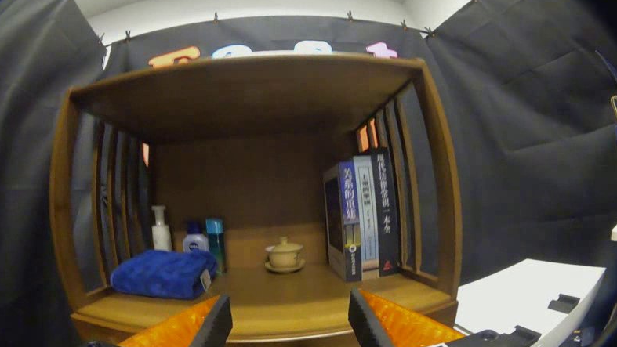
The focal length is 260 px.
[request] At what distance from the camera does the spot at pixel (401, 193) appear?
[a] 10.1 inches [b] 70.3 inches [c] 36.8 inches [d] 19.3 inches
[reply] [d] 19.3 inches
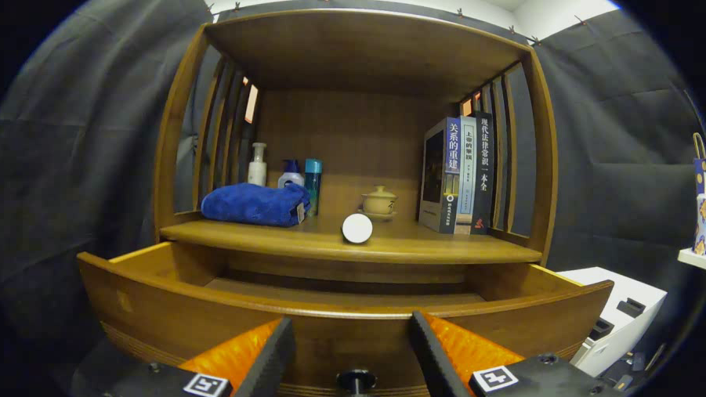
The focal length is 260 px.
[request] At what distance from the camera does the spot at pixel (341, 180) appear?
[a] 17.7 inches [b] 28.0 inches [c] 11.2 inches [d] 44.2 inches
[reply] [b] 28.0 inches
